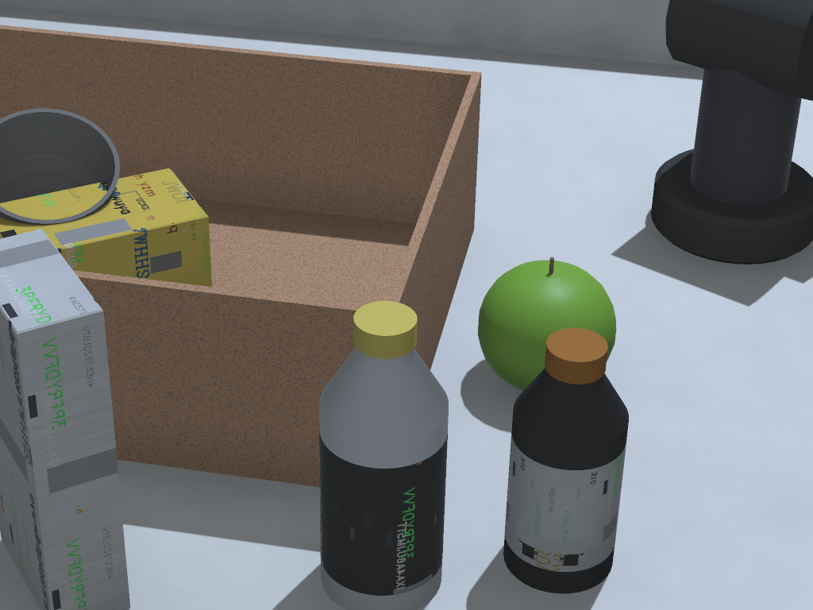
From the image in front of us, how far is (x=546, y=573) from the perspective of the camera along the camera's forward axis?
0.871 metres

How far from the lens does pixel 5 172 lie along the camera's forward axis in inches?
43.64

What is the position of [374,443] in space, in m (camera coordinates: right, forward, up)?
(-0.015, 0.800, -0.065)

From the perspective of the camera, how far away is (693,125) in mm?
1331

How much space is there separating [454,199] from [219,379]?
8.69 inches

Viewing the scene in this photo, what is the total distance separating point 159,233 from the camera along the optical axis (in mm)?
1048

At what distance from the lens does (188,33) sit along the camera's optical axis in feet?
4.784

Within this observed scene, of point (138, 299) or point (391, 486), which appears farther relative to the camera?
point (138, 299)

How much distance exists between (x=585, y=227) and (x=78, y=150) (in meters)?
0.353

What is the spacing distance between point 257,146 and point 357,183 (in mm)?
74

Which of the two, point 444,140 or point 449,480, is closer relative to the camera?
point 449,480

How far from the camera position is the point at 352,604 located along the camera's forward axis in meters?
0.859

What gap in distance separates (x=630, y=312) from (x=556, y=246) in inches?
3.63

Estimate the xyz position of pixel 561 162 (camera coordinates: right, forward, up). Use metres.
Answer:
(0.116, 1.275, 0.107)

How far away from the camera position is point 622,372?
3.428ft

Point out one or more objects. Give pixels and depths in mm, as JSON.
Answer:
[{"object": "box", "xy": [57, 434], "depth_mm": 784}]

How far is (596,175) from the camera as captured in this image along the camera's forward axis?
1.259 metres

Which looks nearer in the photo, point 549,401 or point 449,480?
point 549,401
